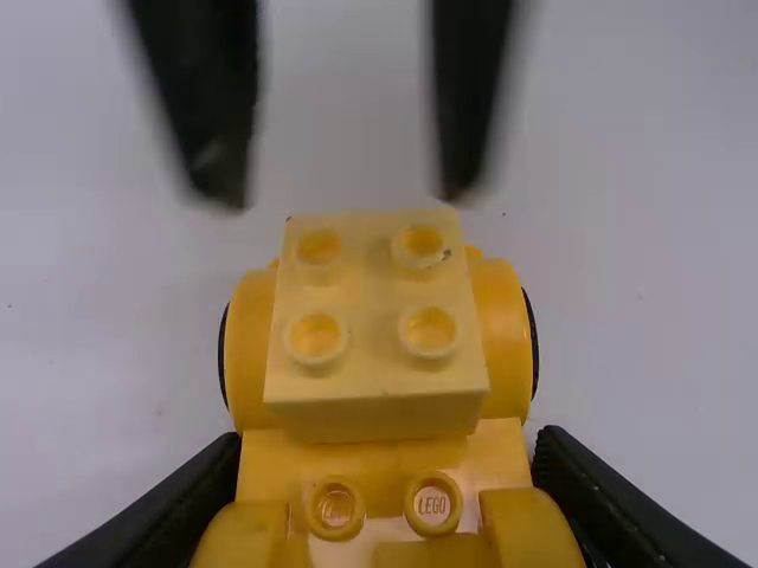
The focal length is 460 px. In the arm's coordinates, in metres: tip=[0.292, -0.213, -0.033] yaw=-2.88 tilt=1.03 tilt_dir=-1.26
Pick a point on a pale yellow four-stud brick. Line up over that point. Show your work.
Pale yellow four-stud brick: pixel (373, 411)
Going straight down, the gripper lands at: (391, 456)
Offset right in the image ≈ 0.000 m
Offset up in the image ≈ -0.001 m
Image right, in the arm's axes = (cos(yaw), sin(yaw)) = (cos(-2.88), sin(-2.88)) = (-0.966, -0.259)
Image up, in the arm's axes = (-sin(yaw), cos(yaw)) = (0.259, -0.966)
Move = offset right × image right + offset up × image up = 0.000 × (-0.966, -0.259) + (-0.001) × (0.259, -0.966) = (0.000, 0.001) m
Target = tip + move = (0.292, -0.213) + (0.000, 0.001) = (0.292, -0.212) m
Distance to move = √(0.000² + 0.001²) = 0.001 m
Already lined up (within 0.02 m)? 0.001 < 0.02, so yes
